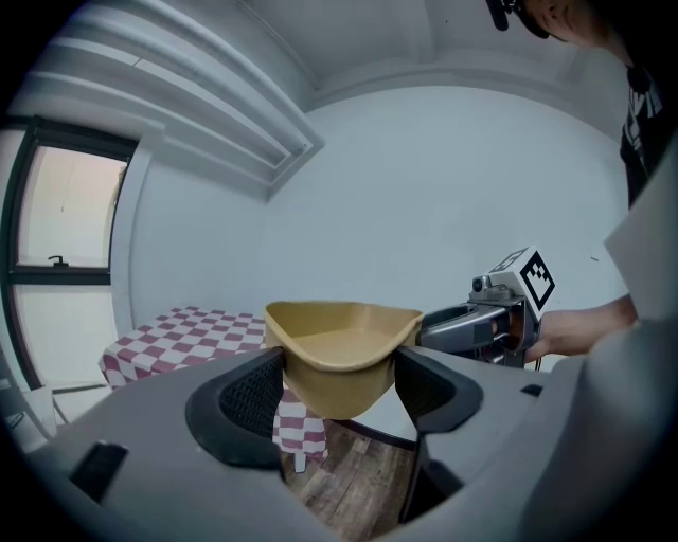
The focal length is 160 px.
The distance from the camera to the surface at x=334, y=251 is 942 mm.
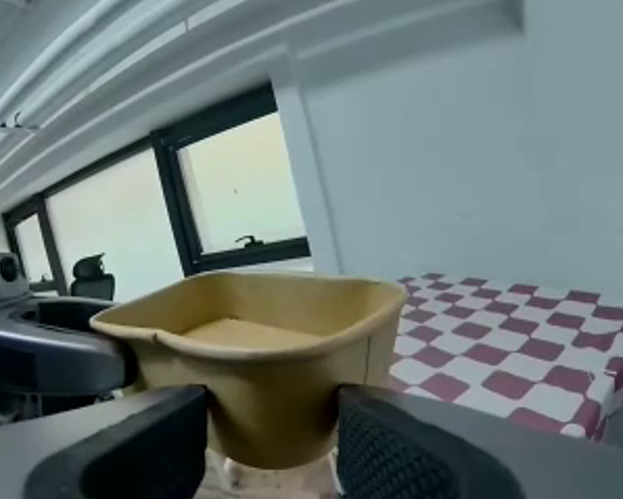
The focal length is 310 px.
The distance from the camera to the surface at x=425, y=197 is 1218 mm.
